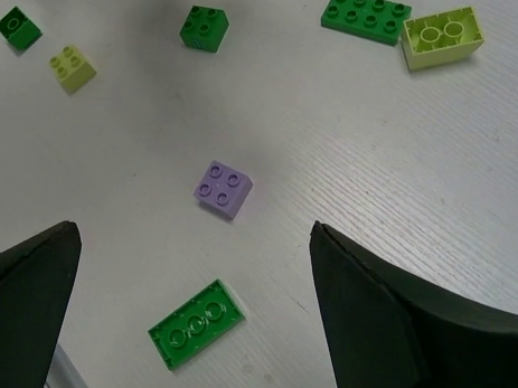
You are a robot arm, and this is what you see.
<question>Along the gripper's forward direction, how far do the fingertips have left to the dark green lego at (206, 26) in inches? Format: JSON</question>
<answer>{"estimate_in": 10.4}</answer>
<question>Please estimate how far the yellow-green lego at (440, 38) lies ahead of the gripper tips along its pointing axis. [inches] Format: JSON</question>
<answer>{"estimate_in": 8.0}</answer>
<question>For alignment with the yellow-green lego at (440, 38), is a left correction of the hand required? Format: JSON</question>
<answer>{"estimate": false}</answer>
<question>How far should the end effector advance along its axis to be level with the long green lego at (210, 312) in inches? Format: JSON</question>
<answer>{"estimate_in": 1.7}</answer>
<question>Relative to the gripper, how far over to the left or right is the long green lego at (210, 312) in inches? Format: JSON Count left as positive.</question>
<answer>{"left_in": -0.2}</answer>
